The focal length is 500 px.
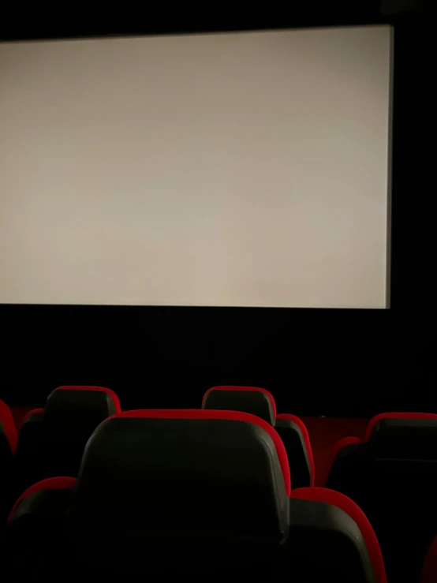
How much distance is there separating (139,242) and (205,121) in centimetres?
108

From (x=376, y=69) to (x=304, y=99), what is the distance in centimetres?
57

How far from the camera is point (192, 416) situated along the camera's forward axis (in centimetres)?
73

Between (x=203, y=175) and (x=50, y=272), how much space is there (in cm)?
146

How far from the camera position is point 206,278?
12.8ft

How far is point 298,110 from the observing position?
12.5ft

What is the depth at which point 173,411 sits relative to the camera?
2.47 feet

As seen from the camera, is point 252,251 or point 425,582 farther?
point 252,251

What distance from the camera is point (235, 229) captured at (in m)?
3.88

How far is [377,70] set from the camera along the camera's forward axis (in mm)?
3730

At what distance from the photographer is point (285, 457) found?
2.68 feet

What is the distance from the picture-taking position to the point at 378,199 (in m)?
3.77

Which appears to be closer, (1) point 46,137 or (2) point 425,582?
(2) point 425,582

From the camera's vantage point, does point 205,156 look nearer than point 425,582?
No

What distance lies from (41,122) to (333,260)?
2.57m

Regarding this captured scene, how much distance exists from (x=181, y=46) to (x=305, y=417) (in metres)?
3.17

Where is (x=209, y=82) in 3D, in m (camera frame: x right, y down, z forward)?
(-0.07, -1.63, 3.88)

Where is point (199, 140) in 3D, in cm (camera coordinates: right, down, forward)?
(-15, -118, 389)

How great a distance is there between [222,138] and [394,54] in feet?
4.73

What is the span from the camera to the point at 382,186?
3.76m

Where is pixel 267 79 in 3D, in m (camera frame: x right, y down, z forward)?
(0.38, -1.63, 3.82)
